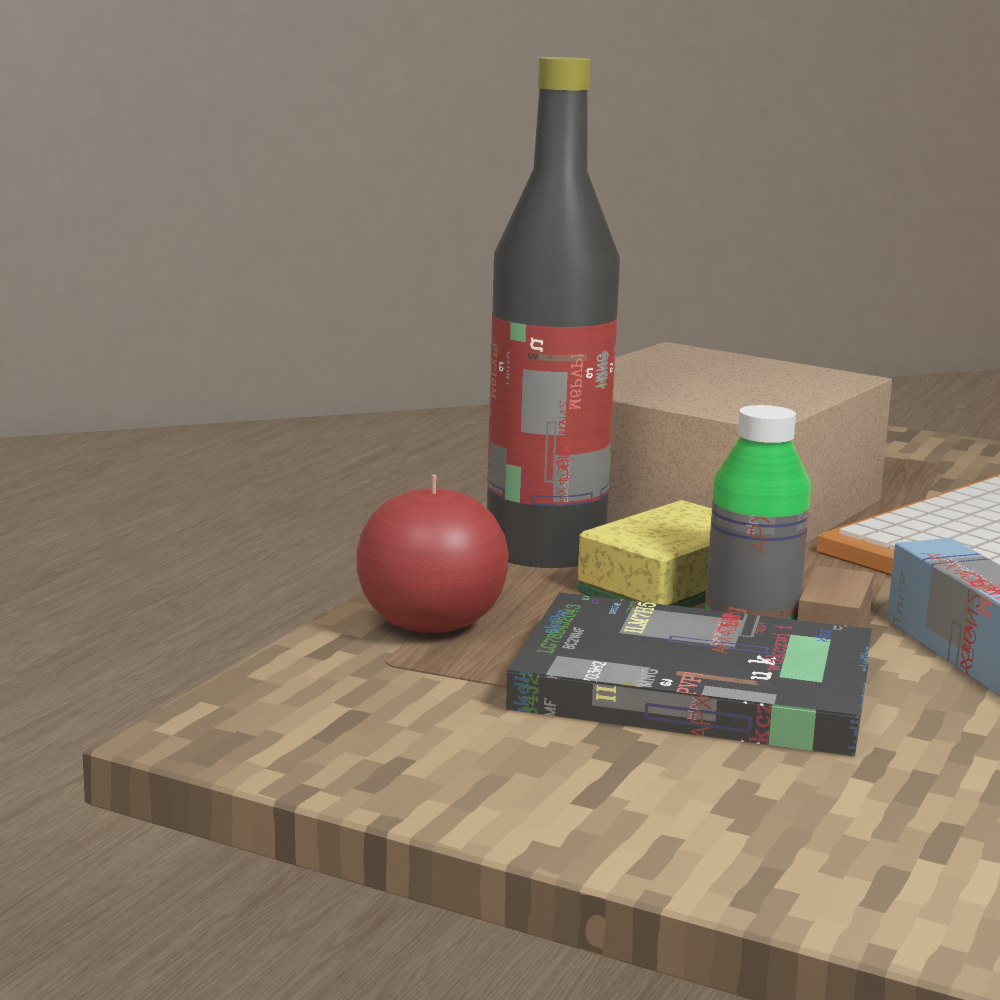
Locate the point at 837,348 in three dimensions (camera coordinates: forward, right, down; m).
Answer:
(5.035, 0.988, -0.443)

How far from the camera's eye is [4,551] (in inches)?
134.40

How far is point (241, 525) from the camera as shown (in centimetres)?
361.3

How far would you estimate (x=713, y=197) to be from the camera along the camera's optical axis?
4.742 metres

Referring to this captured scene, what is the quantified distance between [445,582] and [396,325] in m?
3.642

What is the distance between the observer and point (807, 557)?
108.7 centimetres

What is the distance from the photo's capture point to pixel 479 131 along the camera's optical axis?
4.437 meters

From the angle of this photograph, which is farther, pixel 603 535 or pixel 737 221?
pixel 737 221

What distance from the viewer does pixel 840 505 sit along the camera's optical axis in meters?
1.149

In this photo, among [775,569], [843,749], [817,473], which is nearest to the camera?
[843,749]

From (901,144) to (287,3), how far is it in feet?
6.017

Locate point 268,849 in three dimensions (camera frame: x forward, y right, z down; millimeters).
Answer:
(761, -102, 155)

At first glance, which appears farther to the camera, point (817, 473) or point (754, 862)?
point (817, 473)

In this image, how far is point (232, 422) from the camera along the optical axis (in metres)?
4.411

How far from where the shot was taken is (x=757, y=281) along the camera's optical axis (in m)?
4.870

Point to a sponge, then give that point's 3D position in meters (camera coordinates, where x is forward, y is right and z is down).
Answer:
(649, 556), at (0.971, 0.084, 0.032)

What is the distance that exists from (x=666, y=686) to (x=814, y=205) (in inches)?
166.08

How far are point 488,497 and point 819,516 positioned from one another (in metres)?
0.222
